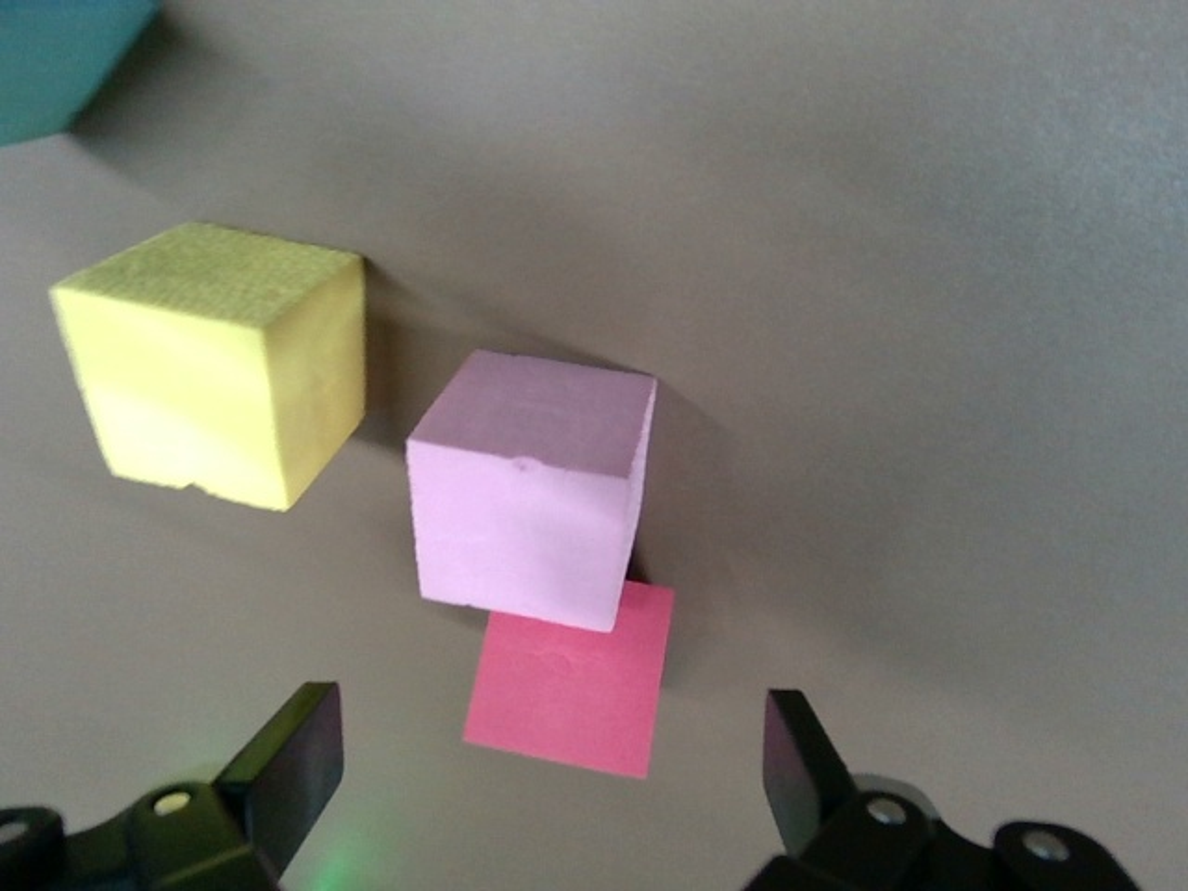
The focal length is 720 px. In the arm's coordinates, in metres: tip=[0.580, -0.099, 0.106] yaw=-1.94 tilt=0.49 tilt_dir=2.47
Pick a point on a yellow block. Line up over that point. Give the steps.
Yellow block: pixel (212, 338)
Spot straight below the gripper: (591, 572)
Offset right in the picture ≈ -0.099 m
Offset up in the picture ≈ 0.068 m
Picture right, in the arm's axes = (cos(yaw), sin(yaw)) = (cos(-1.94), sin(-1.94)) = (-0.361, -0.933)
Picture up, in the arm's axes = (-sin(yaw), cos(yaw)) = (0.933, -0.361)
Move = offset right * picture right + offset up * picture up = -0.099 * (-0.361, -0.933) + 0.068 * (0.933, -0.361) = (0.099, 0.068) m
Goal = tip + move = (0.580, -0.099) + (0.099, 0.068) = (0.679, -0.031) m
Length of the move = sqrt(0.099^2 + 0.068^2) = 0.120 m
Lined up to begin with (within 0.02 m)? 0.120 >= 0.02, so no
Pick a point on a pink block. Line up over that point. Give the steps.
Pink block: pixel (529, 450)
Spot straight below the gripper: (591, 572)
Offset right in the picture ≈ -0.017 m
Offset up in the picture ≈ 0.036 m
Picture right, in the arm's axes = (cos(yaw), sin(yaw)) = (cos(-1.94), sin(-1.94)) = (-0.361, -0.933)
Picture up, in the arm's axes = (-sin(yaw), cos(yaw)) = (0.933, -0.361)
Move = offset right * picture right + offset up * picture up = -0.017 * (-0.361, -0.933) + 0.036 * (0.933, -0.361) = (0.040, 0.003) m
Goal = tip + move = (0.580, -0.099) + (0.040, 0.003) = (0.620, -0.096) m
Length of the move = sqrt(0.040^2 + 0.003^2) = 0.040 m
Lined up to begin with (within 0.02 m)? 0.040 >= 0.02, so no
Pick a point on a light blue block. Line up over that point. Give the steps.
Light blue block: pixel (60, 45)
Spot straight below the gripper: (591, 572)
Offset right in the picture ≈ -0.140 m
Offset up in the picture ≈ 0.134 m
Picture right, in the arm's axes = (cos(yaw), sin(yaw)) = (cos(-1.94), sin(-1.94)) = (-0.361, -0.933)
Picture up, in the arm's axes = (-sin(yaw), cos(yaw)) = (0.933, -0.361)
Move = offset right * picture right + offset up * picture up = -0.140 * (-0.361, -0.933) + 0.134 * (0.933, -0.361) = (0.176, 0.082) m
Goal = tip + move = (0.580, -0.099) + (0.176, 0.082) = (0.756, -0.017) m
Length of the move = sqrt(0.176^2 + 0.082^2) = 0.194 m
Lined up to begin with (within 0.02 m)? 0.194 >= 0.02, so no
